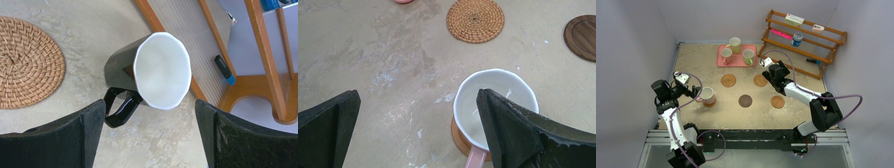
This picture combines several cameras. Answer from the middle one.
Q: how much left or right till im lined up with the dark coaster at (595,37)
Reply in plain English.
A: Roughly 28 cm right.
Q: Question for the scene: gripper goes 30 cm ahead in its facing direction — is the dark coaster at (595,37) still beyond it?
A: no
